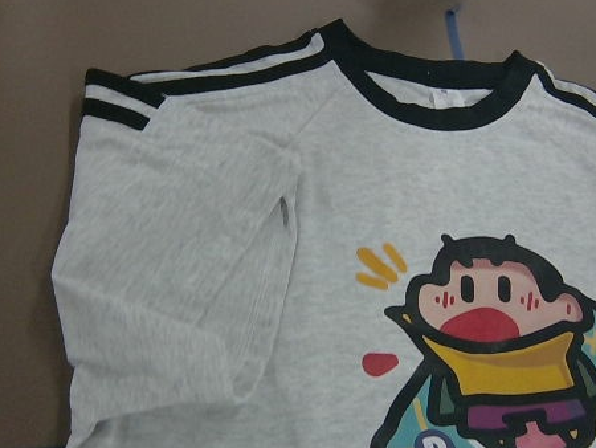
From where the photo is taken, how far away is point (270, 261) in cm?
37.4

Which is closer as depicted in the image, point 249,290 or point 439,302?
point 249,290

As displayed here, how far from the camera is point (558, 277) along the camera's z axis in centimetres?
42.0

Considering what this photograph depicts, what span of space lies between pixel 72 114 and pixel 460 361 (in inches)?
11.34

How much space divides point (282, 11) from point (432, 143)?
0.515 feet

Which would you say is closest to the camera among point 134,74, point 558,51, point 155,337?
point 155,337

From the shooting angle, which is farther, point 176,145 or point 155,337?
point 176,145

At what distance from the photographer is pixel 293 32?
0.478m

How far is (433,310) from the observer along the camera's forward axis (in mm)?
386

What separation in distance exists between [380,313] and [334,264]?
42mm

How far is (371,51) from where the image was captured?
484 millimetres

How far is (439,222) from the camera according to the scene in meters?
0.416

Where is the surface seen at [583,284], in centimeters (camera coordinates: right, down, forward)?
(20.1, 4.2, 42.3)

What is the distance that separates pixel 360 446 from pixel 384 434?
16 mm

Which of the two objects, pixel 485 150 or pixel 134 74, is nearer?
pixel 134 74

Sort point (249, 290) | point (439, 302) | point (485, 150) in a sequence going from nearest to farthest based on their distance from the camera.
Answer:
1. point (249, 290)
2. point (439, 302)
3. point (485, 150)

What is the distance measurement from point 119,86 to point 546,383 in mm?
333

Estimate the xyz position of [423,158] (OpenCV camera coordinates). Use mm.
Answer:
(90, -47, 441)

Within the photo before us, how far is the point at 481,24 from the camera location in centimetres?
53.4

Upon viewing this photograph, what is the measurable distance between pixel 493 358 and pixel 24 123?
0.324m

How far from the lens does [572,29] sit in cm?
56.2

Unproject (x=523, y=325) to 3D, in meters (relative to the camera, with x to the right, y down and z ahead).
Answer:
(0.149, 0.067, 0.396)

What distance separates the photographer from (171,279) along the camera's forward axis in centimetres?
35.5
